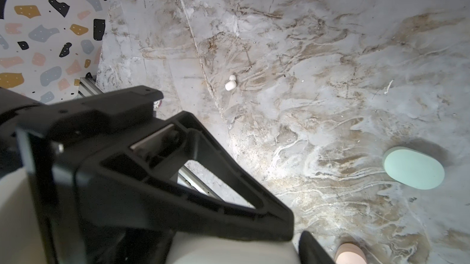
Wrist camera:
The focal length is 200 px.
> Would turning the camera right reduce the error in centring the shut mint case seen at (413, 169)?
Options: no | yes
yes
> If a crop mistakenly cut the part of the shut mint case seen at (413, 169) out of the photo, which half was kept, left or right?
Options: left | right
left
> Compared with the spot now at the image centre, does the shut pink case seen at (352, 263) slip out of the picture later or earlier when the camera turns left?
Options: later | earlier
earlier
